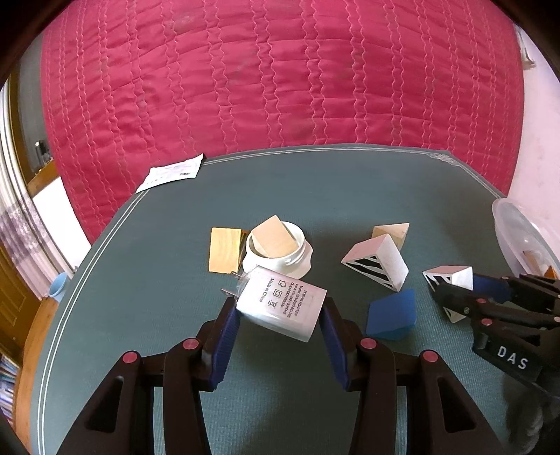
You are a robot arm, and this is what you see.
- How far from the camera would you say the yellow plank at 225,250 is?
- 19.0 cm.
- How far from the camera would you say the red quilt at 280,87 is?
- 36.4 cm.
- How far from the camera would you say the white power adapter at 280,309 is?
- 10.6 cm.
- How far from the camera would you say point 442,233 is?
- 20.1 cm.
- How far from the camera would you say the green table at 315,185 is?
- 29.9 cm.
